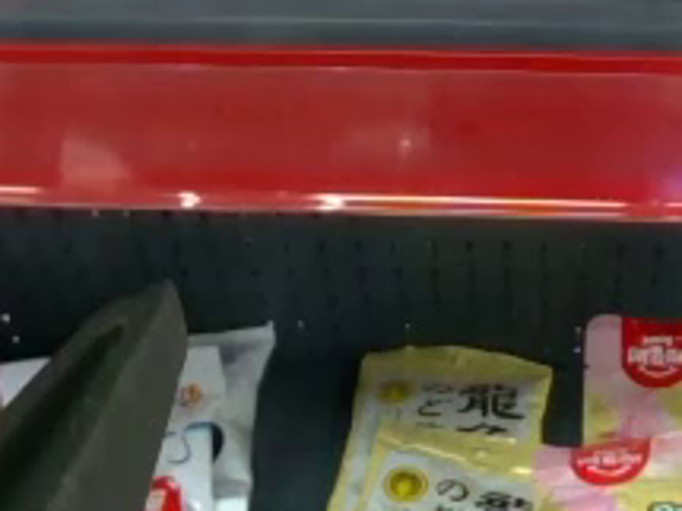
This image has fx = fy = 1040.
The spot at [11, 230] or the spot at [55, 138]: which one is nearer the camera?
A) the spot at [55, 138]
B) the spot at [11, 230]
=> A) the spot at [55, 138]
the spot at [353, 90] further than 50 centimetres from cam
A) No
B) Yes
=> A) No
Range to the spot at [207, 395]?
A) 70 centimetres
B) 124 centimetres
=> A) 70 centimetres
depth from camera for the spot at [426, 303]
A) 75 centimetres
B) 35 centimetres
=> A) 75 centimetres
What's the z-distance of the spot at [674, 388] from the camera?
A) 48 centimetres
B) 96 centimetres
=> A) 48 centimetres
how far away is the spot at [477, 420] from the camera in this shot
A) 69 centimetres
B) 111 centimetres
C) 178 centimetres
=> A) 69 centimetres
